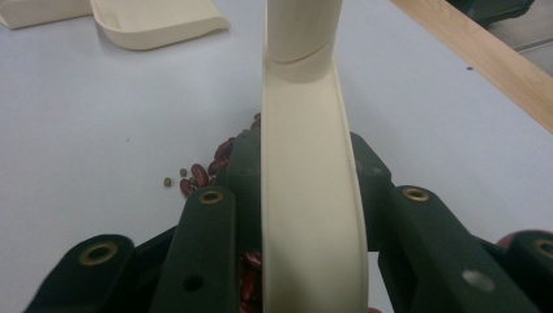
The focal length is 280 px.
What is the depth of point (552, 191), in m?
0.18
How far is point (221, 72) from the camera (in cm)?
22.9
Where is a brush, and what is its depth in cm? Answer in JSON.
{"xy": [303, 196], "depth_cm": 7.4}
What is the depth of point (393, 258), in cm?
7.2
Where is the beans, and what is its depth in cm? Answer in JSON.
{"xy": [202, 176], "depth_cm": 17.2}
